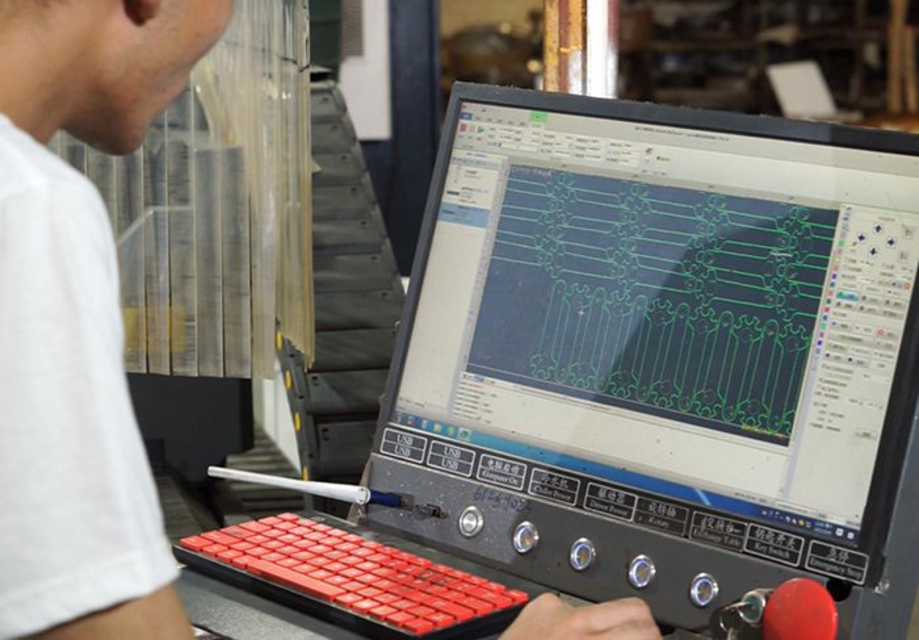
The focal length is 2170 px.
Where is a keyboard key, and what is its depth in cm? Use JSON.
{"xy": [294, 580], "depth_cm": 181.8}
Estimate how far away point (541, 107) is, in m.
1.886
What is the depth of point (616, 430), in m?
1.811
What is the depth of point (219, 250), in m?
2.371
